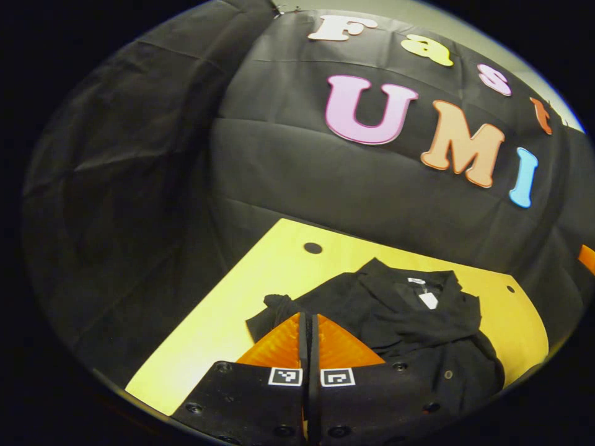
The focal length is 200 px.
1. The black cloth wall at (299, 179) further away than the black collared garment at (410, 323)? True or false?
True.
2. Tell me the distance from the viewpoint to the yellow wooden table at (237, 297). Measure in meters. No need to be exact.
0.29 m.
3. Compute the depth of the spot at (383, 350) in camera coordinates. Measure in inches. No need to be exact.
9 in.
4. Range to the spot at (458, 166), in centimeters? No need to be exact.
47 cm.
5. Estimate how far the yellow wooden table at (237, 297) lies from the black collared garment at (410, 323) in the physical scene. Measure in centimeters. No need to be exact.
30 cm.
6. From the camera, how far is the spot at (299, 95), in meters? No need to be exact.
0.55 m.
